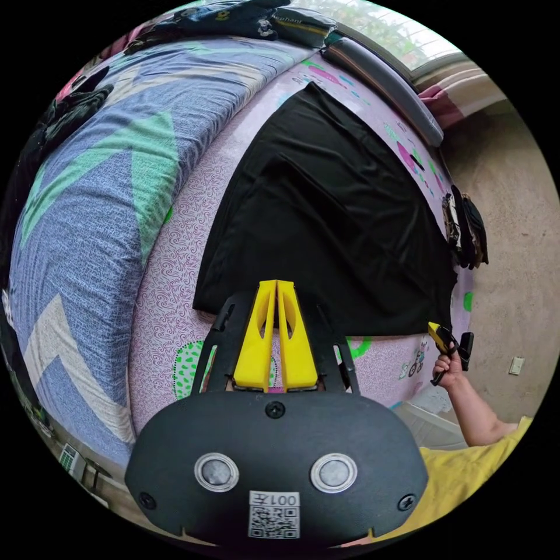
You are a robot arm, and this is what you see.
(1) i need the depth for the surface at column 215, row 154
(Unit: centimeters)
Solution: I'd say 19.7 centimeters.
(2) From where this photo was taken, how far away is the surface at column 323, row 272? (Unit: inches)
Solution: Looks like 10.2 inches.
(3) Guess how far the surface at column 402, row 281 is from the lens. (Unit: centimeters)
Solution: It's roughly 35.8 centimeters from the lens.
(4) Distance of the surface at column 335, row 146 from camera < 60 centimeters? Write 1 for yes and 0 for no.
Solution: 1
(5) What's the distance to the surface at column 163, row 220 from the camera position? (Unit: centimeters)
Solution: It's roughly 16.2 centimeters from the lens.
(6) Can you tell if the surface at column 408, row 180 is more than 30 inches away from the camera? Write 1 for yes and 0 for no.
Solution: 0
